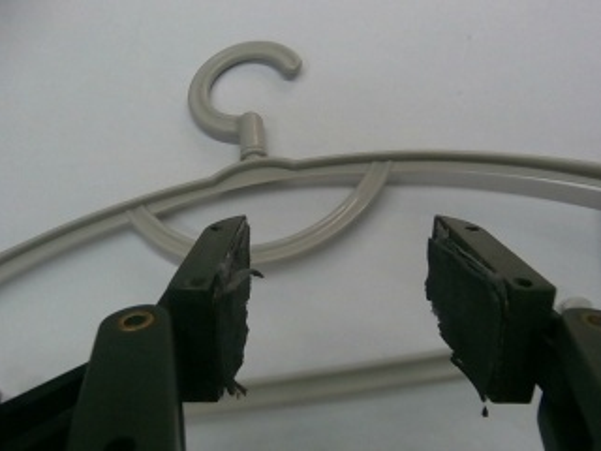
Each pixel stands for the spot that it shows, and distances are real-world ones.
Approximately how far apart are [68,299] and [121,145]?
0.08 meters

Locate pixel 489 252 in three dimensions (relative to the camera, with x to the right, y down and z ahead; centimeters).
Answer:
(3.8, 0.6, 8.2)

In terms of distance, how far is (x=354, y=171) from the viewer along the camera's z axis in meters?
0.18

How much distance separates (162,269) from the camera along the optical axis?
0.613 feet

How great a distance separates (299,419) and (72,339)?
106 mm

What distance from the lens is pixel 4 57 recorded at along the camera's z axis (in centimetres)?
26.2

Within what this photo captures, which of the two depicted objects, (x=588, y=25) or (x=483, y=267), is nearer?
(x=483, y=267)

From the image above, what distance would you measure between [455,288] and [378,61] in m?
0.17

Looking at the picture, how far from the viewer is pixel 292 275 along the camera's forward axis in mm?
177

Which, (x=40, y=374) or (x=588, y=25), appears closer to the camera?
(x=40, y=374)

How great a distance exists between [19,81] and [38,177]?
78 millimetres

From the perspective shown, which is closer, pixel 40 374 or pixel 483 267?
pixel 483 267

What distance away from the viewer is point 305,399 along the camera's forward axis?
15.7 cm

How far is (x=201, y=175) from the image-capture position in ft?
0.67

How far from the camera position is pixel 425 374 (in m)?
0.15

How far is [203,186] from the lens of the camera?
0.633ft

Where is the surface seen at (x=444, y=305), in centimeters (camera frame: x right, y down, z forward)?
(3.4, 1.9, 9.5)
